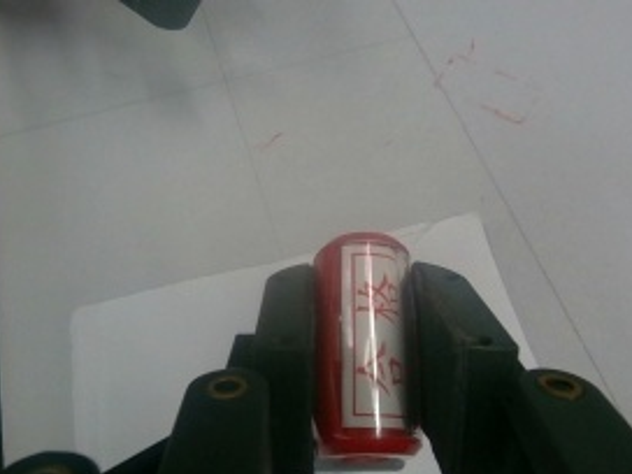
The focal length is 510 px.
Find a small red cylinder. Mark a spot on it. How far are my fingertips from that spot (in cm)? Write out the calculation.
Where the fingertips would meet: pixel (357, 317), depth ~ 11.2 cm
Small red cylinder: pixel (361, 261), depth ~ 10.3 cm
Ahead = object depth - fingertip depth = 10.3 - 11.2 = -0.9 cm
Right of the fingertips ~ 0.0 cm
Down from the fingertips ~ -1.2 cm
Straight-line distance = sqrt(ahead**2 + right**2 + down**2) = sqrt((-0.9)**2 + 0.0**2 + (-1.2)**2) = 1.5 cm
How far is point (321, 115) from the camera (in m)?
0.221
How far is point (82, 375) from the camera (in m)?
0.174
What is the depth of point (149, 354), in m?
0.175
